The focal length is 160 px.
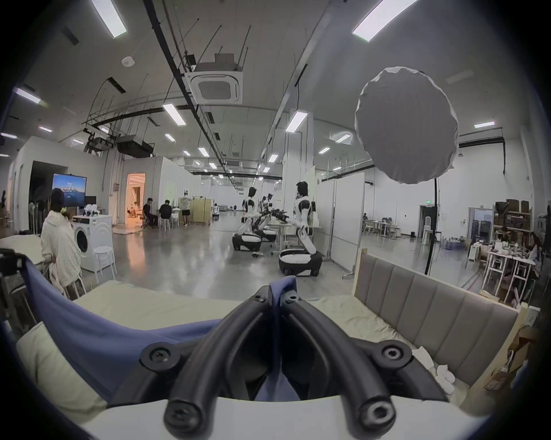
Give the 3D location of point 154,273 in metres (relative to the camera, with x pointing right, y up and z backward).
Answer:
(-1.921, -0.858, -2.055)

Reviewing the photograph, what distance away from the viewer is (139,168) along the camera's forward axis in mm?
5470

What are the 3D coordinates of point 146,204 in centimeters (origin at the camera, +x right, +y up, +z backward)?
(-543.9, 63.4, -547.7)

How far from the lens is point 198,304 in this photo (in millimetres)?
876

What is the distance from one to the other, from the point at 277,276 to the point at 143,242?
3.940 m

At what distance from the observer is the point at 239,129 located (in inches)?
287.63

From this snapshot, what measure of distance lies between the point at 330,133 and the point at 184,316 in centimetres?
849.0

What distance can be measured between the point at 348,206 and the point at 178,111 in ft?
15.266

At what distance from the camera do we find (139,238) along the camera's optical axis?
3884 mm

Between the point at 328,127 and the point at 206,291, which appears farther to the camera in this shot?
the point at 328,127

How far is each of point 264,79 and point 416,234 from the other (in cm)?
1123.9

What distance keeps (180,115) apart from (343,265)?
17.618ft

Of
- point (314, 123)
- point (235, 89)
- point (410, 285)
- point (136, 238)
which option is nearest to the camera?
point (410, 285)

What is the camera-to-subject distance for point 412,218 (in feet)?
25.412

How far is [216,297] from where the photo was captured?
5.772 ft

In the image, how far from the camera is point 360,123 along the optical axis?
1036 millimetres

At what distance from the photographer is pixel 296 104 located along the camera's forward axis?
17.565 ft

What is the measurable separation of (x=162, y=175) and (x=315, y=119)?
7.306 metres

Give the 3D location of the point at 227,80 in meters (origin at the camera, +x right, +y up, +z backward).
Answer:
(-0.845, 2.444, -2.099)

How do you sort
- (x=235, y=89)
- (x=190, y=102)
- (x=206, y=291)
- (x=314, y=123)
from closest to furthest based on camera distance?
(x=206, y=291) < (x=235, y=89) < (x=190, y=102) < (x=314, y=123)

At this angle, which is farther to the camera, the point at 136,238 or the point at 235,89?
the point at 136,238

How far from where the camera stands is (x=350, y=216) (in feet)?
9.137
